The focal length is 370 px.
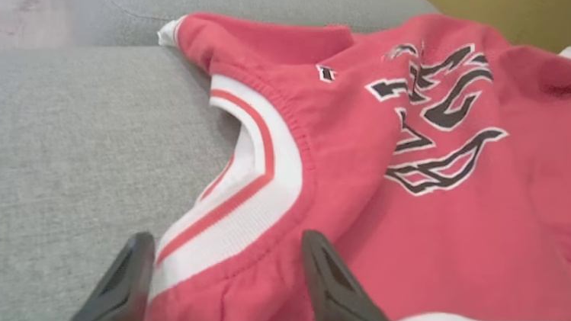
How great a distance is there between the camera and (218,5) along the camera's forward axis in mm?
464

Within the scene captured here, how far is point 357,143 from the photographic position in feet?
0.531

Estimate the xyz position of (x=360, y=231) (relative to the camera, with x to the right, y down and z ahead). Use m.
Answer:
(0.029, 0.028, 0.150)

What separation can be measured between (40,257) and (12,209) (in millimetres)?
27

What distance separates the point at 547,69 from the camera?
317 mm

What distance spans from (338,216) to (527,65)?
25.5 centimetres

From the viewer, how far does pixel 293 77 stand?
18.5cm

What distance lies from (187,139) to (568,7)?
68.7cm

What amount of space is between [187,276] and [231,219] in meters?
0.025

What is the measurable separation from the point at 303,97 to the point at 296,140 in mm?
26

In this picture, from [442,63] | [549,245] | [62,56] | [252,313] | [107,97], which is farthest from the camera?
[442,63]

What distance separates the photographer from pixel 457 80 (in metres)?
0.249

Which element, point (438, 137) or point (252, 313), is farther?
point (438, 137)

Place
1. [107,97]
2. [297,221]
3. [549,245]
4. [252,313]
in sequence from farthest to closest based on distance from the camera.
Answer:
[107,97] > [549,245] > [297,221] > [252,313]

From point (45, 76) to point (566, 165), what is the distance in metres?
0.302

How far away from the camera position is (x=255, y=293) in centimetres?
10.2

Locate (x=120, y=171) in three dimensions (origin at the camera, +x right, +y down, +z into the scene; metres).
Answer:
(-0.069, 0.004, 0.150)

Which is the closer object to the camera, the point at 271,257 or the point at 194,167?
the point at 271,257

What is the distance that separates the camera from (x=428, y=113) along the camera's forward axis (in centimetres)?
23.3

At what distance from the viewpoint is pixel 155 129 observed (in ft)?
0.592

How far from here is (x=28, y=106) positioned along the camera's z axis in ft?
0.573

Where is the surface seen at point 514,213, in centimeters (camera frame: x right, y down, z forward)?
(9.3, 2.2, 16.4)

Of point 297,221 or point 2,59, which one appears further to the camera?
point 2,59
